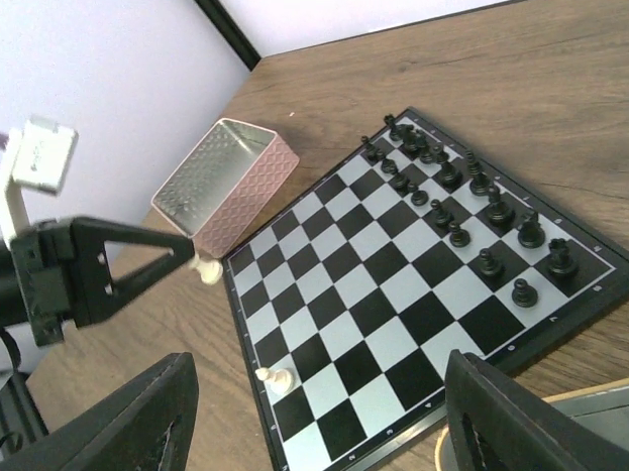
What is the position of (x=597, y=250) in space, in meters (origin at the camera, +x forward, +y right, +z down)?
(0.252, 0.183, 0.010)

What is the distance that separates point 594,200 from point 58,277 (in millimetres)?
360

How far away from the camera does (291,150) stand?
0.510m

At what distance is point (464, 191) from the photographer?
33.2 centimetres

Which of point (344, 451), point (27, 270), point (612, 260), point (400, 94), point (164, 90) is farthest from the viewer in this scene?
point (164, 90)

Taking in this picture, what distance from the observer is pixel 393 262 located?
13.09 inches

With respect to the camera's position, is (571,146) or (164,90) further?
(164,90)

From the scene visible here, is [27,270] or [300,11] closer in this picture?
[27,270]

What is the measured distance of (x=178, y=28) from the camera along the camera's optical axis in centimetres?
74.0

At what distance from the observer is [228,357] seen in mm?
399

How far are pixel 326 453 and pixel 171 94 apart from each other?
2.288 ft

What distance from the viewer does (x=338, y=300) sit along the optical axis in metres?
0.342

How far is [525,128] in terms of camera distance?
354mm

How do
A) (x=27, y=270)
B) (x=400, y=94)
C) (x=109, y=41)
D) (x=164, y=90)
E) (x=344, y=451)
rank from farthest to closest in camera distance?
(x=164, y=90) > (x=109, y=41) > (x=400, y=94) > (x=344, y=451) > (x=27, y=270)

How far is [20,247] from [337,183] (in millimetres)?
292

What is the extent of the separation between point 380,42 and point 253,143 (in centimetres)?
24.1

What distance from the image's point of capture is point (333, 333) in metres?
0.326

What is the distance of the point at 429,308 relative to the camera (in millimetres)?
293

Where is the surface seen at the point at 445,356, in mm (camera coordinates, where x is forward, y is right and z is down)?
(268, 90, 83)

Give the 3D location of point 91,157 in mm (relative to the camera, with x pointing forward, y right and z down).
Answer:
(670, -383, -133)

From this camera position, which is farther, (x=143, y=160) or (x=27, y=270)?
(x=143, y=160)

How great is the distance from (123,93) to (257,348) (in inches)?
22.17

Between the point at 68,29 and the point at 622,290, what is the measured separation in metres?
0.780
